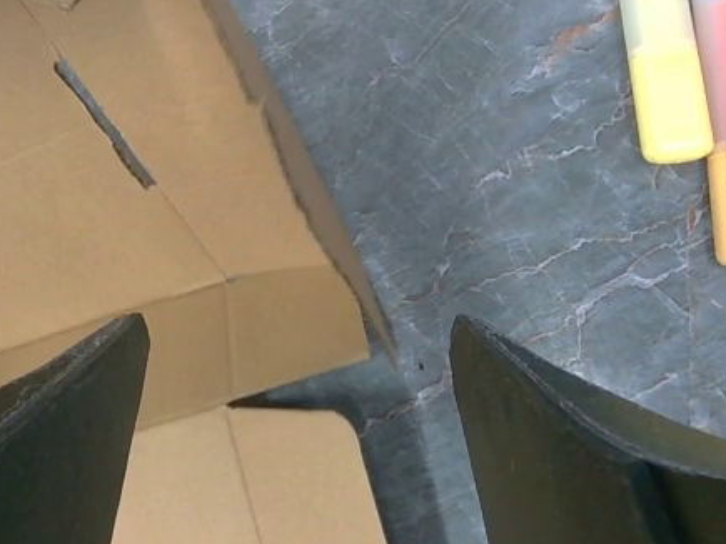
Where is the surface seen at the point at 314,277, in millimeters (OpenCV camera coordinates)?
(-21, 2, 276)

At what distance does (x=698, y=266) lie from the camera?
0.25 metres

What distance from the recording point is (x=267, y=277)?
281 mm

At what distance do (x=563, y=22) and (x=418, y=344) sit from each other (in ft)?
0.49

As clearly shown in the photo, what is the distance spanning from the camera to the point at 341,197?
284mm

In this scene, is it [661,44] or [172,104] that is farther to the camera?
[661,44]

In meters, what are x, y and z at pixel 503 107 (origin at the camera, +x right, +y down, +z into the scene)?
(0.058, -0.069, 0.276)

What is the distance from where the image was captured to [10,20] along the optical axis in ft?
0.62

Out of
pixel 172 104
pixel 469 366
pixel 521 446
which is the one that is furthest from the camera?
pixel 172 104

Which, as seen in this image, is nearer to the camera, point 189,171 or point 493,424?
point 493,424

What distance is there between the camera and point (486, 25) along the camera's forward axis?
28.3 centimetres

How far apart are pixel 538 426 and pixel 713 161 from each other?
19.0 centimetres

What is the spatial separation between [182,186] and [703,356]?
202 millimetres

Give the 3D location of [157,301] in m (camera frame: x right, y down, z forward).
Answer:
(-0.093, 0.013, 0.291)

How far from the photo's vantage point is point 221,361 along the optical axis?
27.4cm

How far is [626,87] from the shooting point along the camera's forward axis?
268mm

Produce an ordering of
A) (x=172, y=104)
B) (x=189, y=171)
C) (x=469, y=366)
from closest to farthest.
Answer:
(x=469, y=366)
(x=172, y=104)
(x=189, y=171)

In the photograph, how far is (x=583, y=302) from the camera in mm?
259

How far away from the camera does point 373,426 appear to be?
267mm

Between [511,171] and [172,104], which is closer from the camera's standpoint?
[172,104]

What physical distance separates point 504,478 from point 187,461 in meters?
0.19

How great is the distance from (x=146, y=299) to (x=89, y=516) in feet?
0.62

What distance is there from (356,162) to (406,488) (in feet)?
0.45
